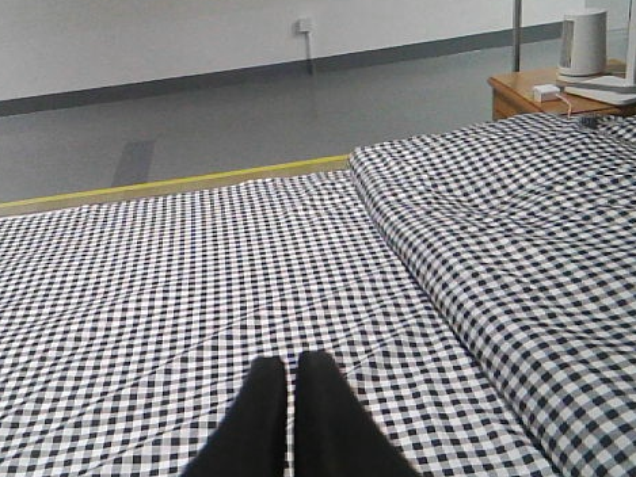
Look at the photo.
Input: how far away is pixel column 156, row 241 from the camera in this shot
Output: 50.6 inches
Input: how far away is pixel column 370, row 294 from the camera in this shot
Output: 40.3 inches
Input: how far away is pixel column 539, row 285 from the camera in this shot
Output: 34.3 inches
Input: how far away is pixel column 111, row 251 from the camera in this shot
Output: 49.9 inches
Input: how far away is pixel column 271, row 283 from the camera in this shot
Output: 42.8 inches
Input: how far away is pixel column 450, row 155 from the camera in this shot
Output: 52.6 inches
